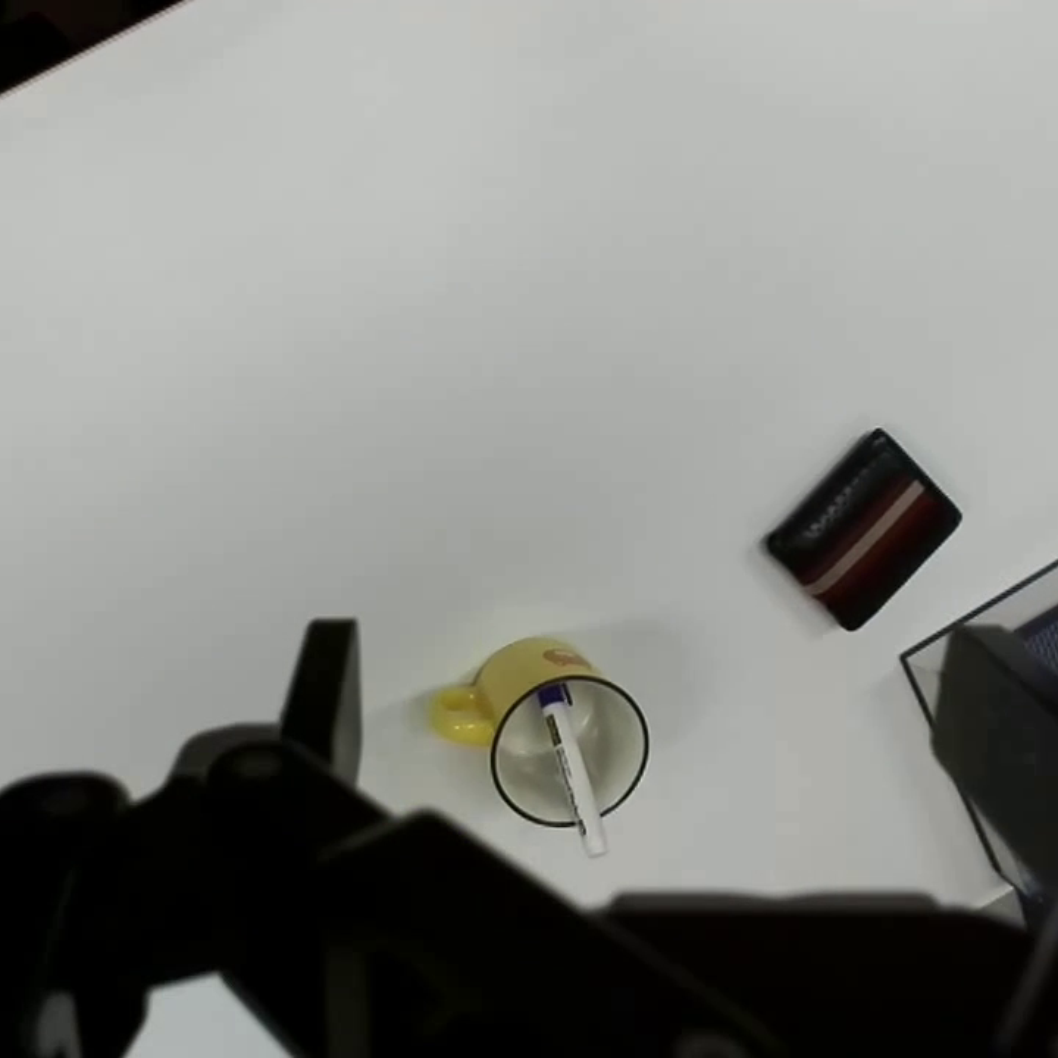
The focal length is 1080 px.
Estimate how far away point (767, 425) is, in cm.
69.4
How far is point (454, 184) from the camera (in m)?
0.623
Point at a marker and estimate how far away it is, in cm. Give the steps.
Position in the image: (554, 700)
Edge pixels: (550, 686), (601, 854)
Size in pixels = sqrt((601 - 550)^2 + (854 - 686)^2) = 176 px
Real size ≈ 10.4 cm
Distance = focal length * real size / size in pixels = 1080 * 10.4 / 176 = 63.8 cm
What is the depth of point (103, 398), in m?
0.614
